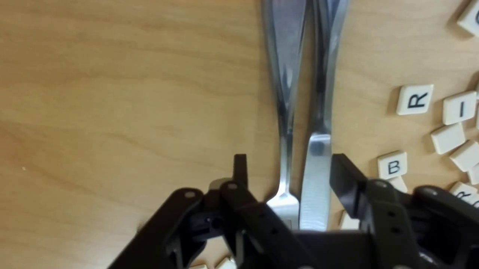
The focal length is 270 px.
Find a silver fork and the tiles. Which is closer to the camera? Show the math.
Silver fork: pixel (286, 112), depth ≈ 16.4 cm
Tiles: pixel (448, 138), depth ≈ 18.5 cm
Comparison: 16.4 < 18.5
Closer: silver fork
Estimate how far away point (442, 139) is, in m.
0.18
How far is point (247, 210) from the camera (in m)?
0.10
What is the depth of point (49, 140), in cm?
16.5
